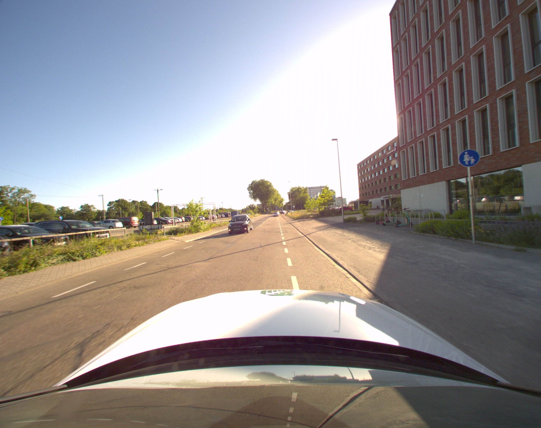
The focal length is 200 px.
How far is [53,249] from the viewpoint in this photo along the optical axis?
7.87m

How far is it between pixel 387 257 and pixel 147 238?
13.4 metres

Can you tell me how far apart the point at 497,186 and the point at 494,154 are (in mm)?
12517

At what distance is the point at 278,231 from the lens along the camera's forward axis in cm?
1532

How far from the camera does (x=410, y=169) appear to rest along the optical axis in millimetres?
19558

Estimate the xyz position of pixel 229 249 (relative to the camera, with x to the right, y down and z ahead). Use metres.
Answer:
(-1.88, 1.51, 8.56)

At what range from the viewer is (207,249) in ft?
28.4

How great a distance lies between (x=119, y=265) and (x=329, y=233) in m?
10.3

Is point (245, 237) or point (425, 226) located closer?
point (425, 226)

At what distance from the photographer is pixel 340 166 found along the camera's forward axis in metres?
21.0

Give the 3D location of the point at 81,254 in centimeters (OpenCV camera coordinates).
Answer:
(-800, 172, 840)

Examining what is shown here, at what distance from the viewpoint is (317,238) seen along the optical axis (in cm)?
1096

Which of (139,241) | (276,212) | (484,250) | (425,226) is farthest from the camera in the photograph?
(276,212)

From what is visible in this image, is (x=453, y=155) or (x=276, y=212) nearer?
(x=453, y=155)

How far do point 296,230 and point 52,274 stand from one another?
1303cm

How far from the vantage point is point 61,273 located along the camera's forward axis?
612 centimetres

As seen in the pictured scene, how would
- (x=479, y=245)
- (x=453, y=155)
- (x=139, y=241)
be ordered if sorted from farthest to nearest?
(x=453, y=155), (x=139, y=241), (x=479, y=245)

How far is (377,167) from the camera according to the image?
231 ft

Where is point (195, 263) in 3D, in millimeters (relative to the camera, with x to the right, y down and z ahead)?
(-2374, 1517, 6094)

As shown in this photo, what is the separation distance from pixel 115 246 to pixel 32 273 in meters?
4.16

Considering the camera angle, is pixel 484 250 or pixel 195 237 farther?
pixel 195 237

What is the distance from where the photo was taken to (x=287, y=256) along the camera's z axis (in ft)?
22.9

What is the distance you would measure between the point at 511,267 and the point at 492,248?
7.30 ft
